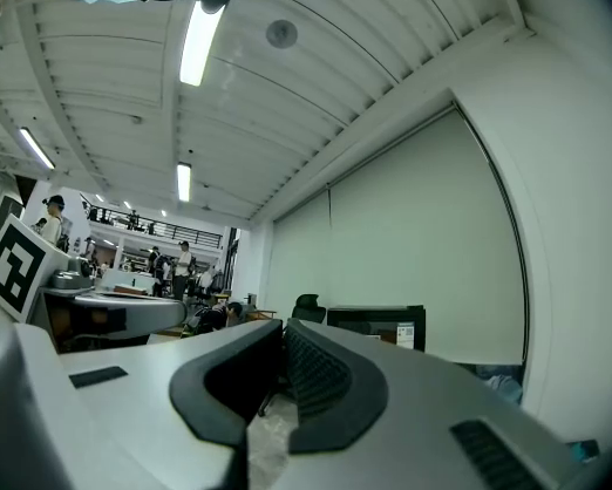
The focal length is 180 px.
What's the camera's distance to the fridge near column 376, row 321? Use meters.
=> Approximately 0.659 m.
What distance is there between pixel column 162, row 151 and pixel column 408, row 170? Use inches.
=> Approximately 128.4 in.
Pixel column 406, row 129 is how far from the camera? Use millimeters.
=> Approximately 1443 mm.
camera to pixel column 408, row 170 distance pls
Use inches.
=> Approximately 57.8 in.
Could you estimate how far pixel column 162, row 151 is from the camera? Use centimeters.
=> Approximately 197.0 cm.
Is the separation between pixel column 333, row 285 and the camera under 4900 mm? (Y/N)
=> Y.
